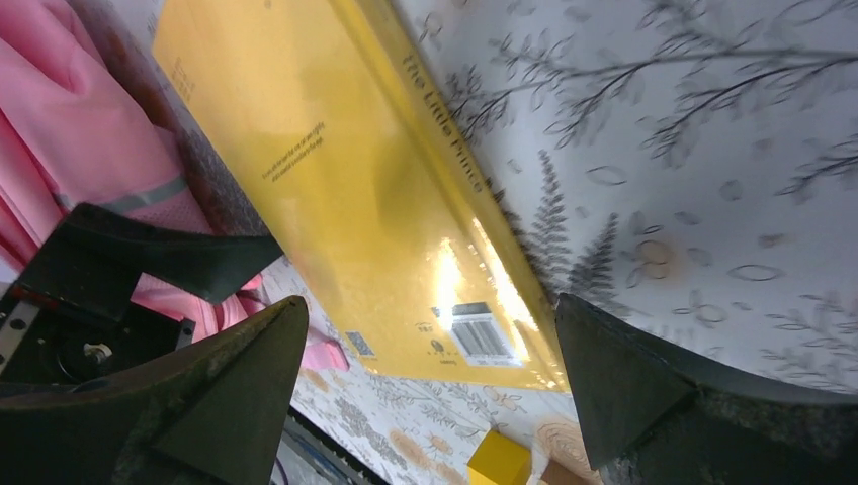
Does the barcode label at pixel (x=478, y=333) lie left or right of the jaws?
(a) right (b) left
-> a
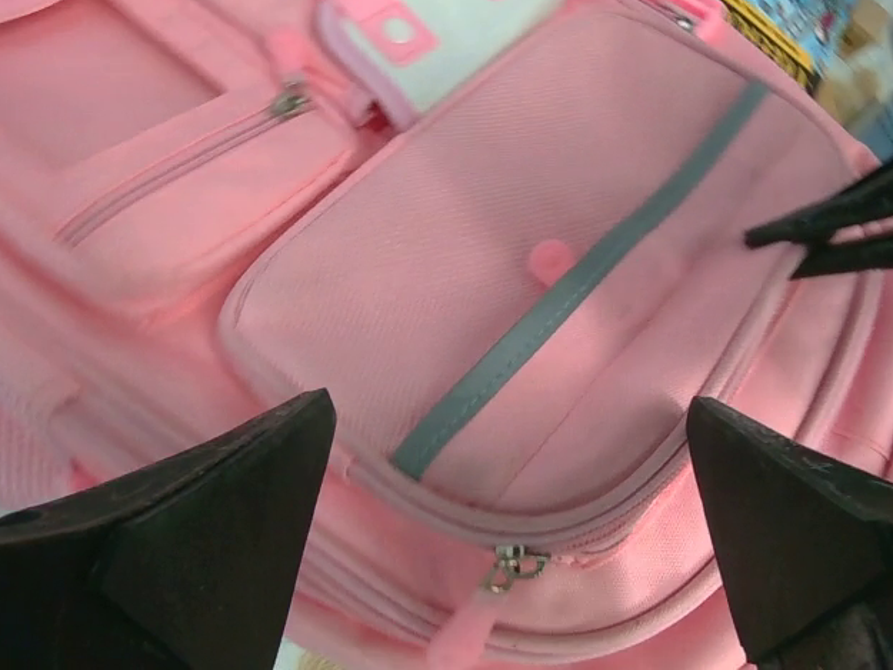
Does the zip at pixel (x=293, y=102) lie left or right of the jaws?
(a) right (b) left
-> b
